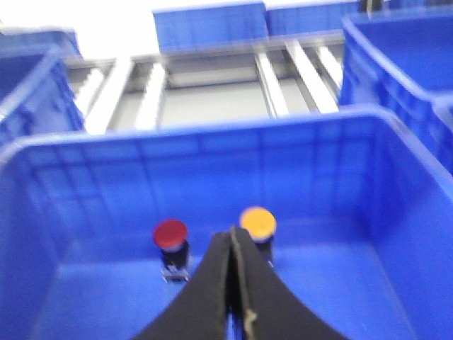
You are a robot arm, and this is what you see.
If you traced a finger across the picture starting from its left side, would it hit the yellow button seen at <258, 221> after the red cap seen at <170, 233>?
yes
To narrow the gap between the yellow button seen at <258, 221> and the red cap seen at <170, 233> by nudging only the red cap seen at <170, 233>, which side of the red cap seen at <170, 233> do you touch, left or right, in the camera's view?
left
